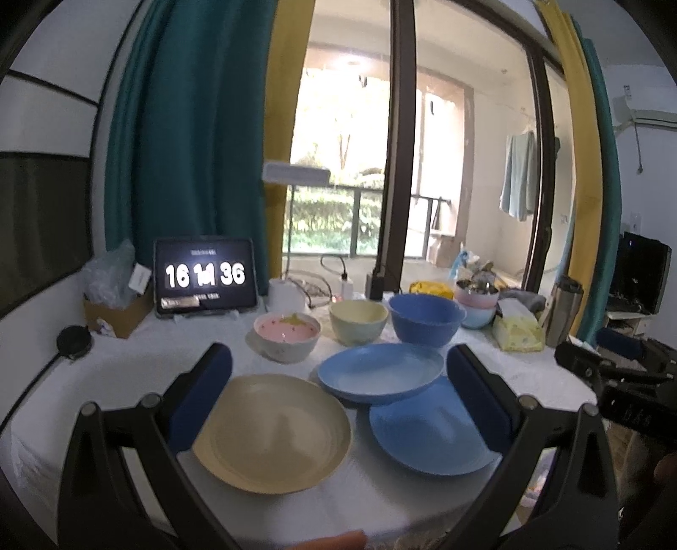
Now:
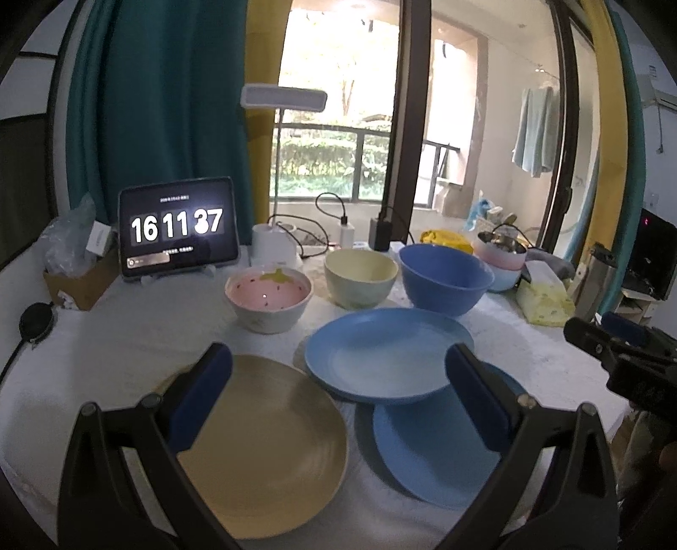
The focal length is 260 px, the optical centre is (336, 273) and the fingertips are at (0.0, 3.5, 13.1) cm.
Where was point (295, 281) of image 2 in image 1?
[307, 324]
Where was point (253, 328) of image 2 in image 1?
[274, 357]
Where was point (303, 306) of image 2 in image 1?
[314, 342]
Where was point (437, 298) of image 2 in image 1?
[419, 334]
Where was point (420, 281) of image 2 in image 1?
[405, 322]
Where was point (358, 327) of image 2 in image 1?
[357, 357]
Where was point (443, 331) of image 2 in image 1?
[425, 358]
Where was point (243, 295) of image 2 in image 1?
[266, 332]
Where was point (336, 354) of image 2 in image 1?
[342, 375]
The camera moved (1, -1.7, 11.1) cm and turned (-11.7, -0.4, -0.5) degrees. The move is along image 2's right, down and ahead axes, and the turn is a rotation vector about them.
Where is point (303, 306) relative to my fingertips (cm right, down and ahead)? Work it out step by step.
Match in image 1: (314, 342)
Lens distortion: too large to triangulate
Depth ≈ 31.7 cm
Right of the camera = (x - centre x) × depth / focal length = (303 - 336) × 31.7 / 260 = -4.0 cm
Down from the camera = (y - centre y) × depth / focal length = (306 - 273) × 31.7 / 260 = 4.0 cm
From the fingertips = (right, down, depth) - fingertips = (-4.0, 4.0, 31.7) - (0.0, 3.5, 13.1) = (-4.0, 0.5, 18.6) cm
Would closing now pinch that exact spot? no
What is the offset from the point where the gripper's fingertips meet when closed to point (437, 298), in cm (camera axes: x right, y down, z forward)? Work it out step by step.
Match in image 1: (419, 334)
Lens distortion: small
Corrected for the turn = (419, 334) rotated by (11.7, 0.4, 0.5) degrees = (418, 281)
Shift in x = 418 - 437 = -19 px
Pixels from centre = 418 - 336 = 82 px
Depth = (focal length × move right - pixels from centre × move ahead) / shift = (260 × 1 - 82 × 11.1) / (-19) = (260 - 910.2) / (-19) = -650.2 / (-19) = 34.2 cm
Right of the camera ≈ 14.0 cm
Down from the camera ≈ 3.5 cm
From the fingertips = (right, down, depth) - fingertips = (14.0, 3.5, 34.2) - (0.0, 3.5, 13.1) = (14.0, 0.0, 21.1) cm
Would closing now pinch that exact spot? no
